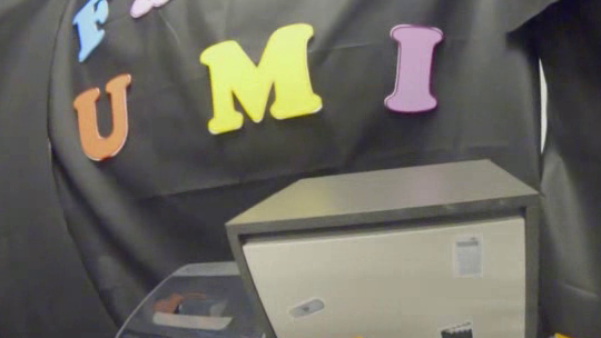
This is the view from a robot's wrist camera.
**What distance is the surface at [580, 246] from the camera at?
Options: 26.8 cm | 53.7 cm**
53.7 cm

**Is the surface at [314, 254] nearer than 68 cm to the camera or not?
Options: No | Yes**
Yes

**Depth-wise, the surface at [355, 274] or the surface at [594, 146]: which comes first?
Options: the surface at [355, 274] | the surface at [594, 146]**
the surface at [355, 274]

**Please report the distance between the lens and the surface at [164, 199].
Options: 93.4 cm | 136.8 cm**
93.4 cm

**What distance is the surface at [453, 265] from the camera at?
Options: 37.8 cm | 22.8 cm | 13.7 cm**
37.8 cm

**For this image, determine the depth of the surface at [196, 216].
Options: 47.3 cm | 91.5 cm**
91.5 cm

**How far apart, point to point, are the surface at [196, 216] and the surface at [580, 246]?
Options: 91.5 cm | 184.2 cm**
91.5 cm

**Can you estimate how far the surface at [594, 146] is from the surface at [164, 199]?
Options: 488.7 cm | 223.5 cm | 46.7 cm | 102.2 cm**
102.2 cm

